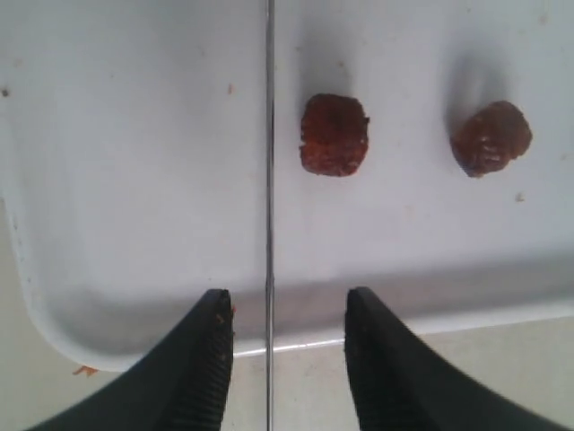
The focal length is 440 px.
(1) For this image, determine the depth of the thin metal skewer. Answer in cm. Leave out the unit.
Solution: 14.6
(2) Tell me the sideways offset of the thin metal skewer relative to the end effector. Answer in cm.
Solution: left: 0.6
